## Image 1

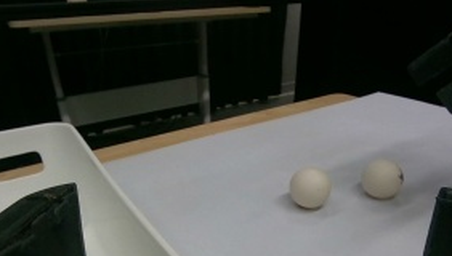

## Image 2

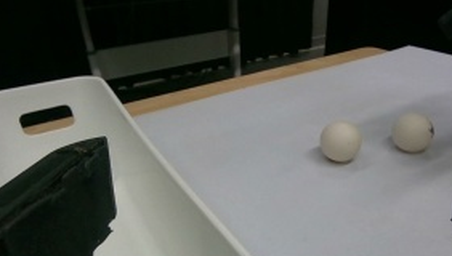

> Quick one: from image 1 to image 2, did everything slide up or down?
up
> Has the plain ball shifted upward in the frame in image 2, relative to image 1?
yes
